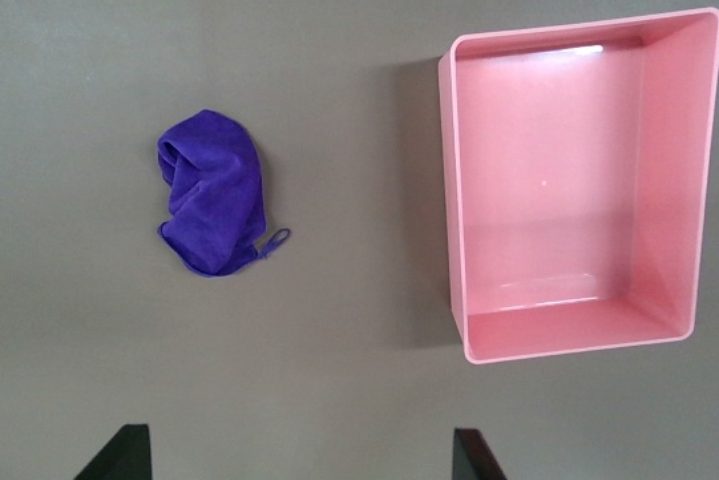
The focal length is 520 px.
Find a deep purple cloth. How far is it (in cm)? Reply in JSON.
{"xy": [209, 162], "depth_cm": 51.8}
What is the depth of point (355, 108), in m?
0.556
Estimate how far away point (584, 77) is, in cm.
55.0
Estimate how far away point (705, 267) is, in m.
0.615
